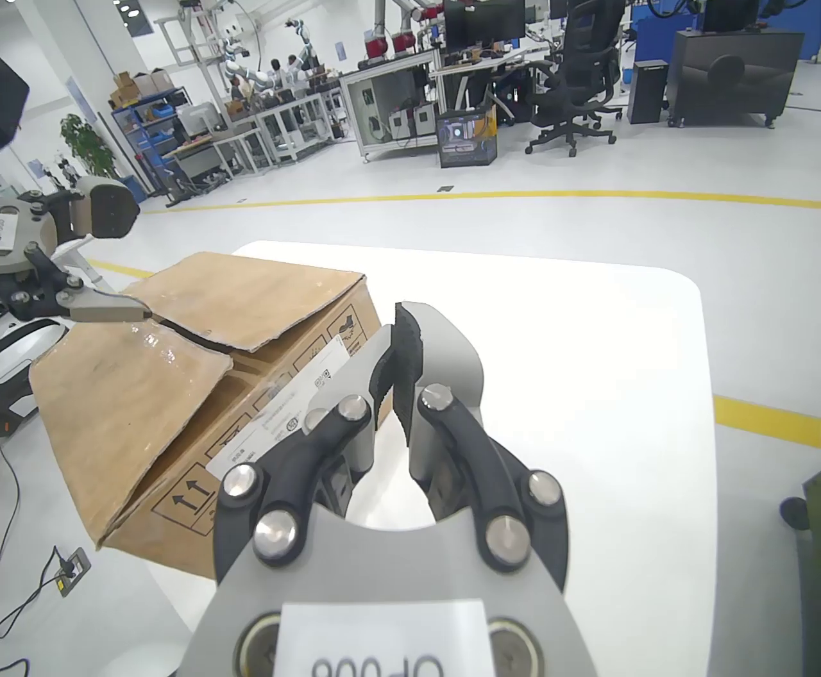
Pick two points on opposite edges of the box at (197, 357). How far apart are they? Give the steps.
True span ≈ 24.6 cm
Edges: (85, 527), (262, 261)
Apparent span = sqrt((262 - 85)^2 + (527 - 261)^2) = 320 px
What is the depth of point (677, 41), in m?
2.251
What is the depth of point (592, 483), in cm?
24.9
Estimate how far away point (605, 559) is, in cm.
20.9
